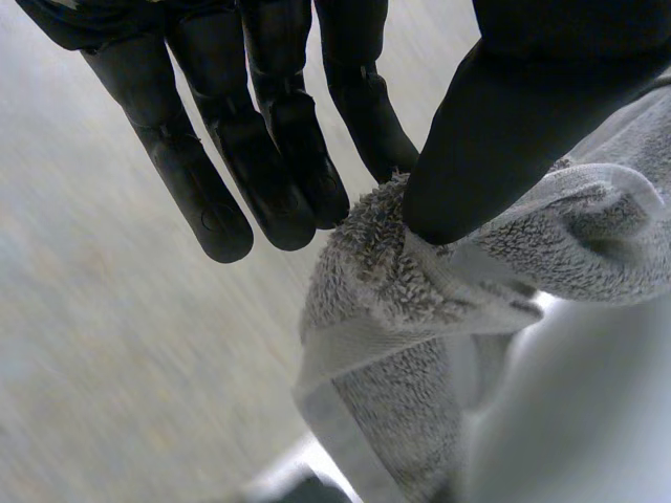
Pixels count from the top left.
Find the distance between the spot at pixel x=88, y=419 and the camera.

approximately 55.6 cm

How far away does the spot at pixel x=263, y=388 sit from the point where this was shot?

approximately 64.2 cm

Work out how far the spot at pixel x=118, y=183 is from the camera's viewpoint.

approximately 61.5 cm

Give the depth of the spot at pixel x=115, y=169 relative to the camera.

approximately 61.6 cm

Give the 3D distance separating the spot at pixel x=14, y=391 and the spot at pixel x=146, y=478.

approximately 20.8 cm

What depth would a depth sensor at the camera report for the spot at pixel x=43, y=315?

approximately 55.6 cm

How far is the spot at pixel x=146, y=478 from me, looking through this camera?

approximately 56.8 cm

